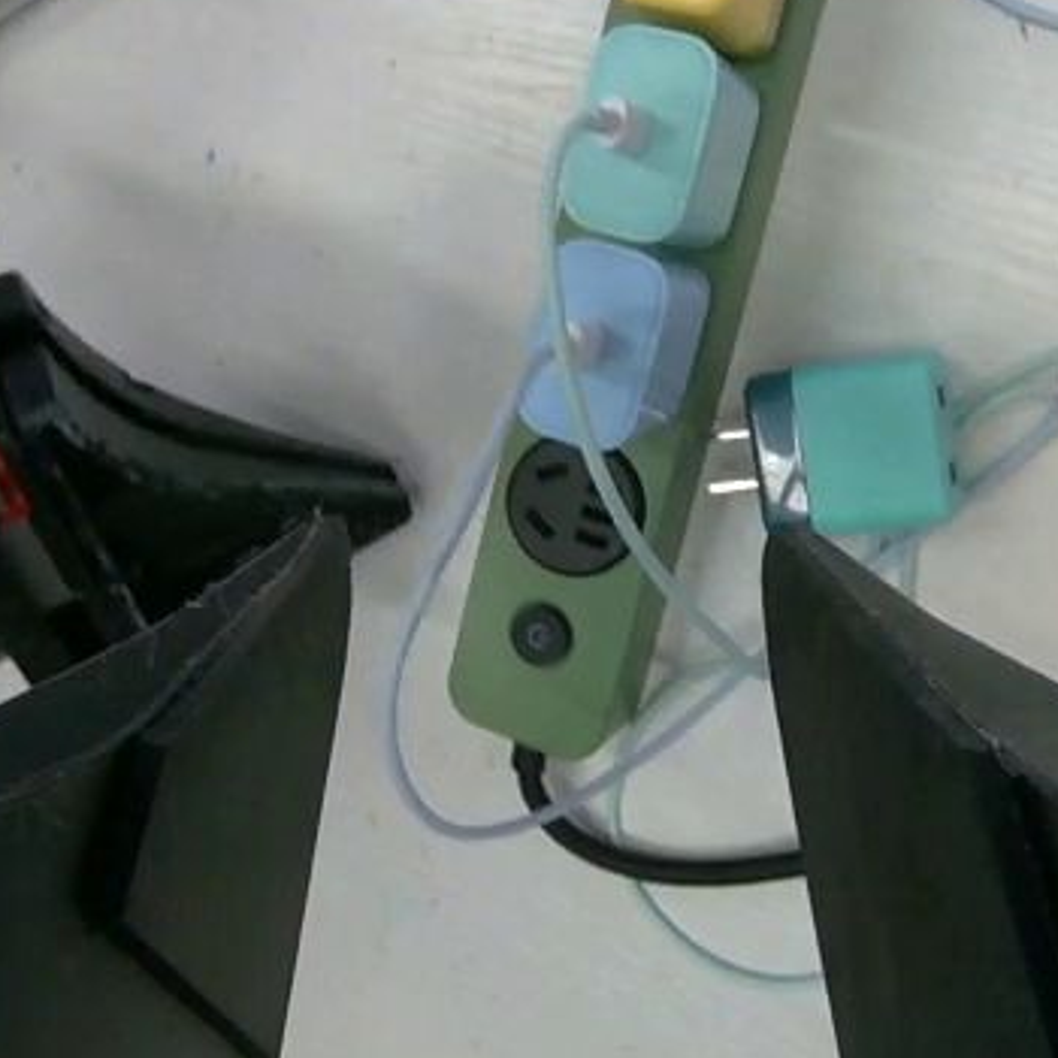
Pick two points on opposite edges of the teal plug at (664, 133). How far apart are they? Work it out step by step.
Real size ≈ 4.3 cm
Endpoints: (638, 244), (688, 35)
Size in the image = √((688 - 638)² + (244 - 35)²) = 215 px
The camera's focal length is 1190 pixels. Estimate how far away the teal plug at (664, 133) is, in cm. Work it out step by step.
Distance = focal length · real size / size in the image = 1190 · 4.3 / 215 = 23.8 cm
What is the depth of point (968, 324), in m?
0.29
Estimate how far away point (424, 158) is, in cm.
34.0
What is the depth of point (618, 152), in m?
0.24
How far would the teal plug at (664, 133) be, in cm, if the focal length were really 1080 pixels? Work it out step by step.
Distance = focal length · real size / size in the image = 1080 · 4.3 / 215 = 21.6 cm
